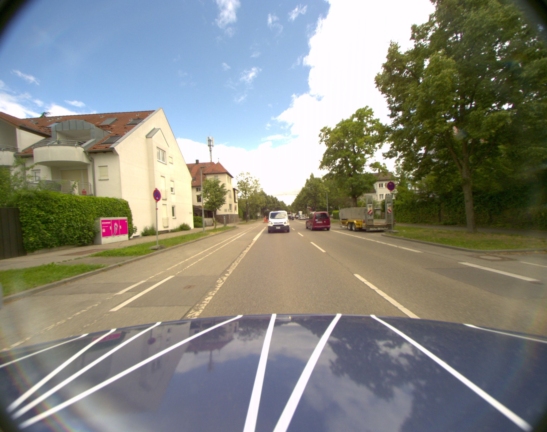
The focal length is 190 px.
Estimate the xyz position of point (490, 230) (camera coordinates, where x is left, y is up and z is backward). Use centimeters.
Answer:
(-1290, -75, -1145)

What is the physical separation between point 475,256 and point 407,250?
76.9 inches

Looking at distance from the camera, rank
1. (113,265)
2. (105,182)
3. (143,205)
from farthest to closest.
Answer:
(143,205)
(105,182)
(113,265)

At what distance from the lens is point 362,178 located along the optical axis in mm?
23132

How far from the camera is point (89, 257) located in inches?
327

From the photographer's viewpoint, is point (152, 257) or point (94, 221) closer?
point (152, 257)

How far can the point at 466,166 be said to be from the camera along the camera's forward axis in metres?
9.44

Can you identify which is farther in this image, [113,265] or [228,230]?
[228,230]

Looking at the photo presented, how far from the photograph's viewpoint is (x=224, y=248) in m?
10.3

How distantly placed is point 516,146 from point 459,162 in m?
1.84

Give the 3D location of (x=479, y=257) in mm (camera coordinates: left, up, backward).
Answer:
(-6933, -1317, -6482)

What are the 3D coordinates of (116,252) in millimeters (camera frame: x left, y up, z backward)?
(7148, -1536, -8702)

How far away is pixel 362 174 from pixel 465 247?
698 inches

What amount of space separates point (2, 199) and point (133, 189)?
21.8 feet

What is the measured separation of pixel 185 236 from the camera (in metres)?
15.2

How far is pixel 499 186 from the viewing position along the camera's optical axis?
12.1m

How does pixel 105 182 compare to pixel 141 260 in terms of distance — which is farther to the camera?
pixel 105 182

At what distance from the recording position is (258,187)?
138 ft

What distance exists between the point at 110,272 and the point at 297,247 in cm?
745

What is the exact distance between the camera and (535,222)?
987 cm

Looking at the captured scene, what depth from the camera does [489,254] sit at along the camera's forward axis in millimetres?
6378

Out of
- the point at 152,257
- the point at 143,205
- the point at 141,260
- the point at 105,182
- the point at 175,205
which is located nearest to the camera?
the point at 141,260

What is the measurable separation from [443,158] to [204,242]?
614 inches
